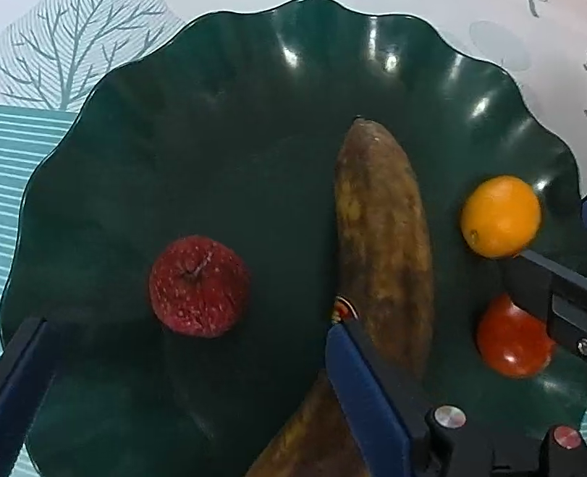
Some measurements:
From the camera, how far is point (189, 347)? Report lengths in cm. 14.8 centimetres
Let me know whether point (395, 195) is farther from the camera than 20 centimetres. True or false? false
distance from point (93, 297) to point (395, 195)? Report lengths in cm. 10.6 centimetres
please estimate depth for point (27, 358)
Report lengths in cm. 8.5 centimetres
